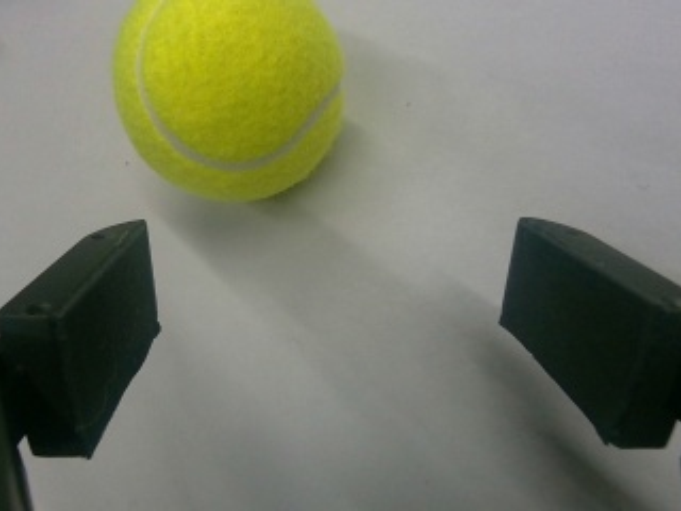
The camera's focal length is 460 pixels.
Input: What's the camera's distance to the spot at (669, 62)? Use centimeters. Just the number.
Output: 14.1
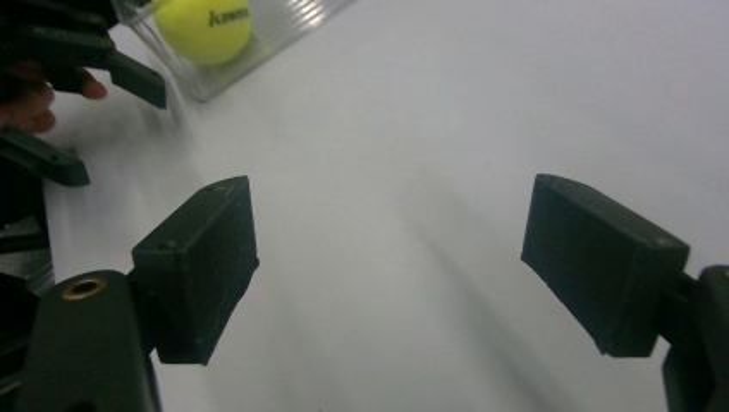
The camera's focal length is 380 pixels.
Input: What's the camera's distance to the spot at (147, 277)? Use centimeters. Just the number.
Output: 6.8
